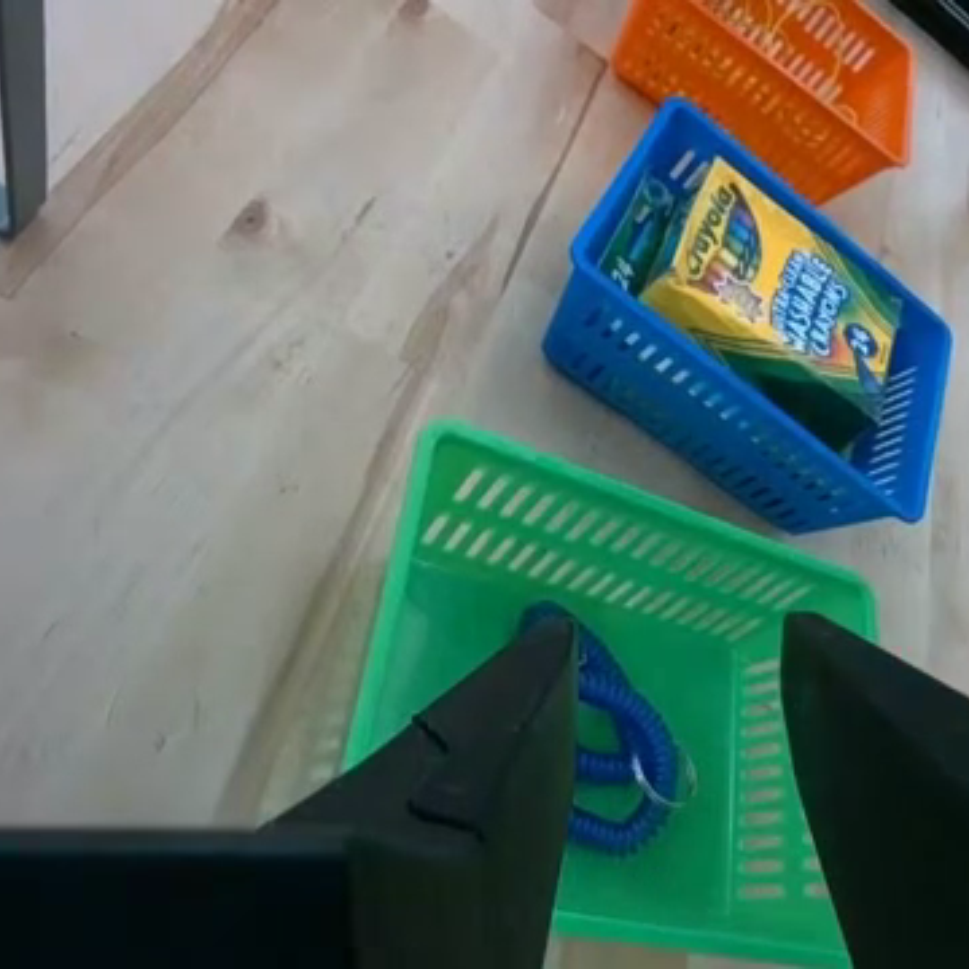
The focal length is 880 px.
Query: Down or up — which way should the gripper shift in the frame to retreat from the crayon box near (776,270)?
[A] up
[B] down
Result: B
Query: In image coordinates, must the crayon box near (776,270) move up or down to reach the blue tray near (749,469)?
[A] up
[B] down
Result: B
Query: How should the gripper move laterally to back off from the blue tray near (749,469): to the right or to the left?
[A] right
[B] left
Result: B
